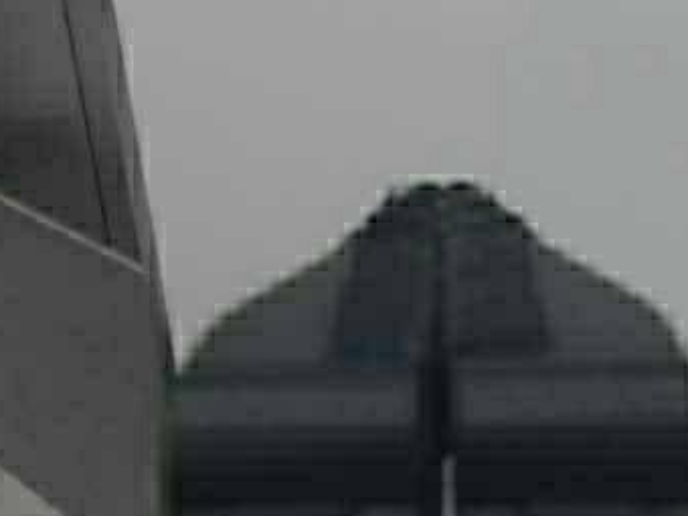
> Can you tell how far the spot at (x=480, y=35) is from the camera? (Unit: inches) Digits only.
52.7
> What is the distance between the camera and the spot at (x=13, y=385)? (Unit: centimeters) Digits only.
228.9
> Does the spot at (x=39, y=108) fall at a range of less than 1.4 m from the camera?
No.
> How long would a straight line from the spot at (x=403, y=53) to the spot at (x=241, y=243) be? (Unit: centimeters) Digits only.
49.0
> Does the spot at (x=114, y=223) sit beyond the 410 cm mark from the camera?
No.
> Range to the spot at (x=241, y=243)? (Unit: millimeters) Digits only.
1832
